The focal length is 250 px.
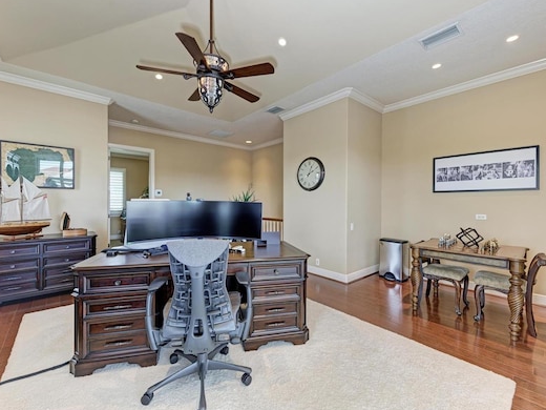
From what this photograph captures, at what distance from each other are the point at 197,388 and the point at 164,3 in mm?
3875

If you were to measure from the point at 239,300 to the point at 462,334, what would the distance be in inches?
92.7

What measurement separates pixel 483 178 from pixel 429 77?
1.75 m

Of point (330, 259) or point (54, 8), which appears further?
point (330, 259)

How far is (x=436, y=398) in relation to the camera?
5.85 feet

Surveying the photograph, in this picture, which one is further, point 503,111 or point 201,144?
point 201,144

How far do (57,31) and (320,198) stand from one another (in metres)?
4.39

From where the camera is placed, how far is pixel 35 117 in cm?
371

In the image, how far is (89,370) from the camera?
6.42 feet

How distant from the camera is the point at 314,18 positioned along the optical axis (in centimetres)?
272

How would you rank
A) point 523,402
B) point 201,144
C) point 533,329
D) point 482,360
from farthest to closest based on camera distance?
point 201,144, point 533,329, point 482,360, point 523,402

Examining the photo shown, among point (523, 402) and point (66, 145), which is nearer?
point (523, 402)

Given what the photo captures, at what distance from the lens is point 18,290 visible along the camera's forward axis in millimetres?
3240

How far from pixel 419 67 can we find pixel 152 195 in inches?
232

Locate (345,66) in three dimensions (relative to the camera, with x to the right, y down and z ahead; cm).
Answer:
(102, -195, 348)

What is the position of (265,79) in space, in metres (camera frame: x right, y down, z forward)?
(-0.13, -2.01, 3.94)

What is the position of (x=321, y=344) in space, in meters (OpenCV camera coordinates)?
(0.47, 1.36, 2.46)

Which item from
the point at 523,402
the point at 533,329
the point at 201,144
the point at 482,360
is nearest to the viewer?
the point at 523,402

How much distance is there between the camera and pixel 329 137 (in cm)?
453

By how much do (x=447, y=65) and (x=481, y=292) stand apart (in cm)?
301

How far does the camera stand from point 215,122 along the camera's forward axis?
5.68 meters

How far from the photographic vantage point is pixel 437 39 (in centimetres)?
289

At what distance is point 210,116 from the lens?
5330 mm
